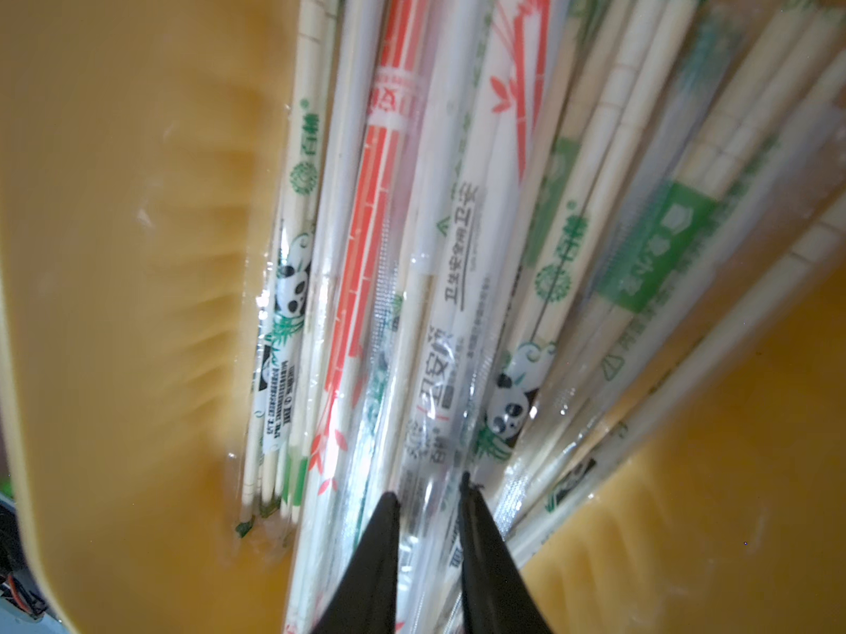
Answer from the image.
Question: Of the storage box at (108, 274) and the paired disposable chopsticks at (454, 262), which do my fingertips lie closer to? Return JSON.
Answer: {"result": "paired disposable chopsticks"}

